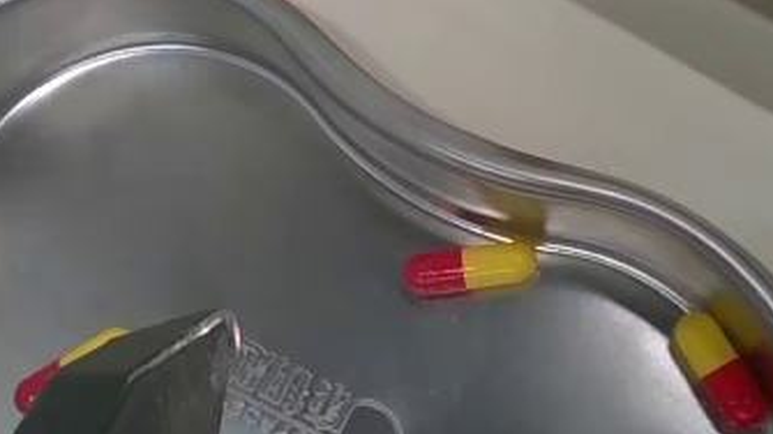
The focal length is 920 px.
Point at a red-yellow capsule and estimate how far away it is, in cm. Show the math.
Position in the image: (725, 379)
Endpoints: (683, 316), (756, 426)
Size in the image = √((756 − 683)² + (426 − 316)²) = 132 px
Actual size ≈ 2.0 cm
Depth = focal length × actual size ÷ size in the image = 920 × 2.0 ÷ 132 = 13.9 cm
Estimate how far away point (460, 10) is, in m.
0.18
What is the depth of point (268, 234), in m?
0.17
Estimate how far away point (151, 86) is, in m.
0.18
